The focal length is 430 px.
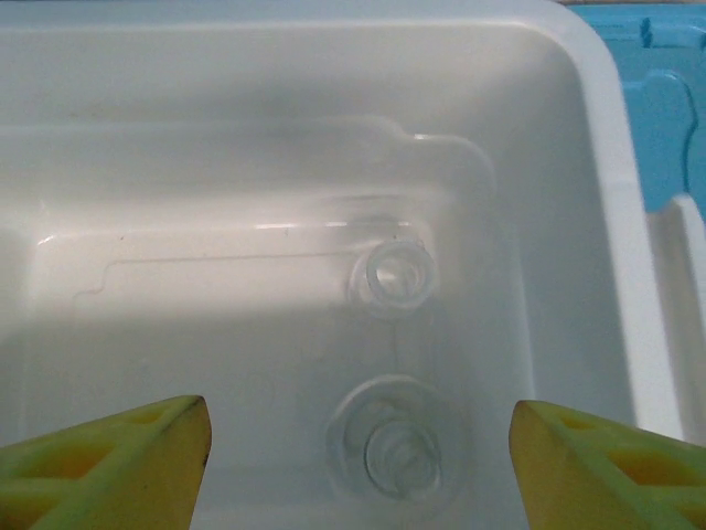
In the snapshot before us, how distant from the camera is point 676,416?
0.12 meters

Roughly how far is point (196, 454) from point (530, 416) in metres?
0.07

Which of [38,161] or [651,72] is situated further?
[651,72]

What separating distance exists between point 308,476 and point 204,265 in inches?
5.97

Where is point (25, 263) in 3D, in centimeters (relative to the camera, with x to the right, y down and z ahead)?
(-22.1, -0.1, 28.7)

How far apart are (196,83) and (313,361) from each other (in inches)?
7.13

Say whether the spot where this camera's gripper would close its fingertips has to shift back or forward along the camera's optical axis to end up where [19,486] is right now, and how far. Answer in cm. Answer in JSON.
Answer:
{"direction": "back", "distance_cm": 3.5}

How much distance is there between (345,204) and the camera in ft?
0.91

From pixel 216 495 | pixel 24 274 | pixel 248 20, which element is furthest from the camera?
pixel 24 274

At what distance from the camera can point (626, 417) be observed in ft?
0.40

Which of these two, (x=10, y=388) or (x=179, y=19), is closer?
(x=179, y=19)

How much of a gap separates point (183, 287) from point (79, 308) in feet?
0.23

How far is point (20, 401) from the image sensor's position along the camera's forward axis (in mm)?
270

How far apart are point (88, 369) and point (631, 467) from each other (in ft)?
0.99

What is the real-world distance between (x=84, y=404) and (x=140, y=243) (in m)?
0.11

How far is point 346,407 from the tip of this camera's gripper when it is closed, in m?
0.19

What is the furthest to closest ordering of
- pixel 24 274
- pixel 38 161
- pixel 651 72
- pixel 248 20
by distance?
pixel 651 72
pixel 24 274
pixel 38 161
pixel 248 20

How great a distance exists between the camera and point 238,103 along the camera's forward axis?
0.530 ft

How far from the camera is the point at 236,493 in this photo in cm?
26.4

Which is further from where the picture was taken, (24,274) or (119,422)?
(24,274)

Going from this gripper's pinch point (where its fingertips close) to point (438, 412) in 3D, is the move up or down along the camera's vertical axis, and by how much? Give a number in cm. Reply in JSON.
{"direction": "down", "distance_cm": 5.6}

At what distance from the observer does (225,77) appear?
0.489 ft

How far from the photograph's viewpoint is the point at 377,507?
263 millimetres

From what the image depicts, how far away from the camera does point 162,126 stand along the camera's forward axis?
0.574ft

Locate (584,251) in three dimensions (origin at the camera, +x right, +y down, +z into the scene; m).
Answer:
(0.074, -0.004, 0.136)

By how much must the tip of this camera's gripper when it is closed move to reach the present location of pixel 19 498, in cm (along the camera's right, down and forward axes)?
(-4.6, -0.3, -3.5)

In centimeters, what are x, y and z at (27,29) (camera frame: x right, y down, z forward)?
(-10.2, -7.3, 13.3)
